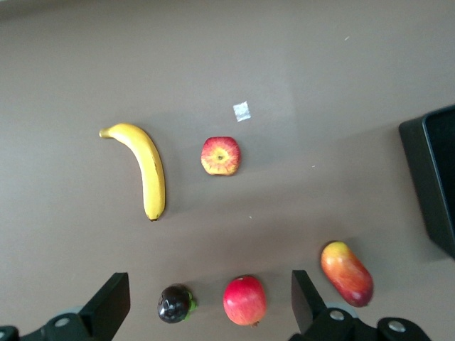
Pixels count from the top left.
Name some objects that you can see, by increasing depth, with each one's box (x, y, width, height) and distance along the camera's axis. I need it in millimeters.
1. black plastic bin: [399, 105, 56, 154], 390 mm
2. red apple: [200, 136, 41, 39], 442 mm
3. red apple: [321, 241, 52, 66], 456 mm
4. red apple: [223, 276, 44, 50], 464 mm
5. yellow banana: [100, 123, 66, 98], 479 mm
6. white tape piece: [233, 102, 18, 20], 490 mm

